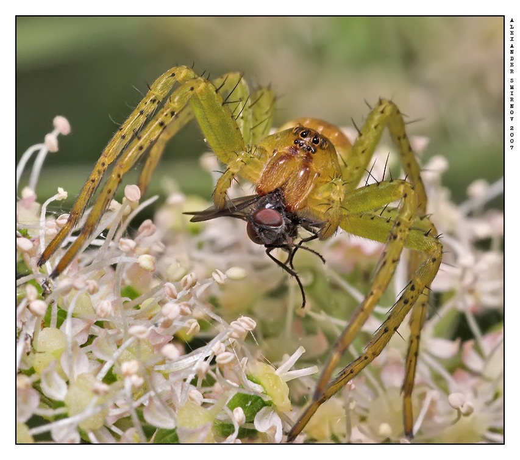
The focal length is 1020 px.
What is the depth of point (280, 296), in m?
0.039
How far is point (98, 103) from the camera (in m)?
0.046
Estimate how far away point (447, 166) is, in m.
0.045
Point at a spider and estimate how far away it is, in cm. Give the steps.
Location: (294, 194)
Edge pixels: (136, 108), (428, 282)
Size in the image = sqrt((428 - 136)^2 + (282 - 108)^2) = 340 px
Actual size ≈ 1.2 cm
Depth = focal length * actual size / size in the image = 1020 * 1.2 / 340 = 3.6 cm
